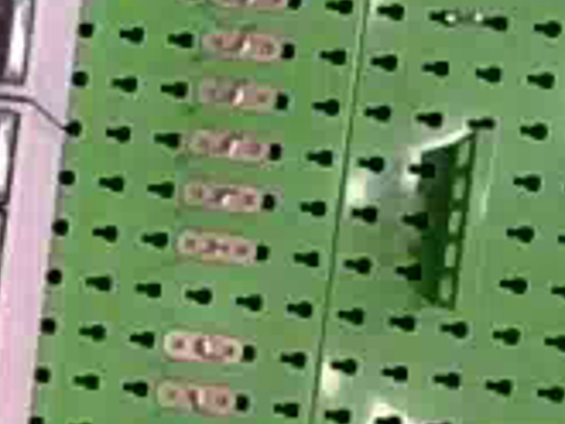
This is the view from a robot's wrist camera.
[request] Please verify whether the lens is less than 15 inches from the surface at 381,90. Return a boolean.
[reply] False
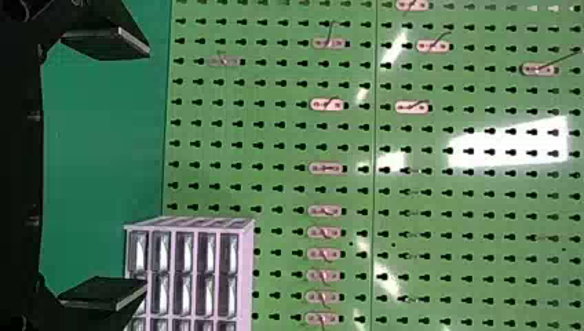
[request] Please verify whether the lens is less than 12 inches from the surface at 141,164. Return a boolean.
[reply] False
